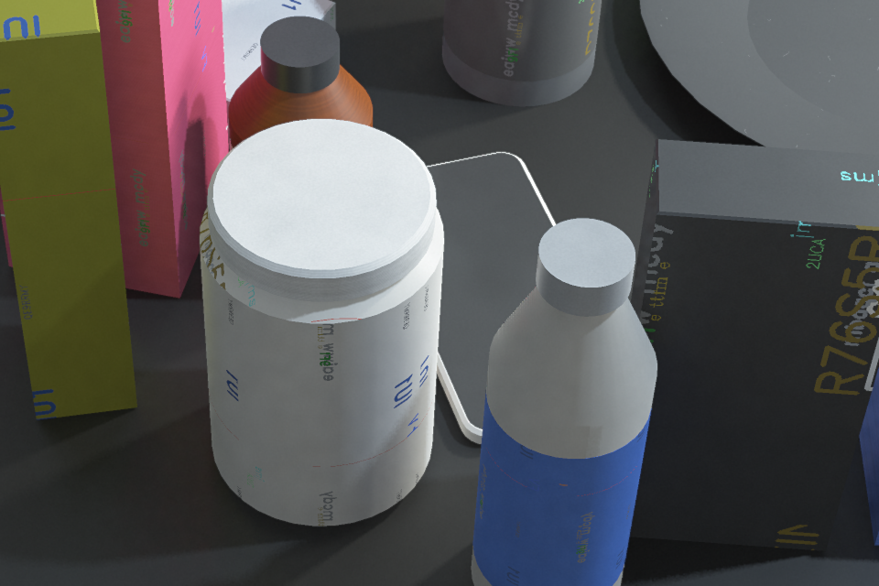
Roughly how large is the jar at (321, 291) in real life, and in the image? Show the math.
Actual size ≈ 15.1 cm
Endpoints: (321, 119), (321, 525)
Apparent size = 525 - 119 = 406 px
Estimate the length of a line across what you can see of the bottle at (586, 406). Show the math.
Actual size ≈ 5.4 cm
Endpoints: (486, 397), (650, 412)
Apparent size = sqrt((650 - 486)^2 + (412 - 397)^2) = 165 px
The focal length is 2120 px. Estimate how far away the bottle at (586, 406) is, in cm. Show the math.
Distance from the camera = focal length * actual size / apparent size = 2120 * 5.4 / 165 = 69.4 cm
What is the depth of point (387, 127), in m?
0.937
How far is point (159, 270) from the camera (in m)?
0.851
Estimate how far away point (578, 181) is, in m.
0.918
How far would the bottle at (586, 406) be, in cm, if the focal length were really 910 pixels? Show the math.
Distance from the camera = focal length * actual size / apparent size = 910 * 5.4 / 165 = 29.8 cm
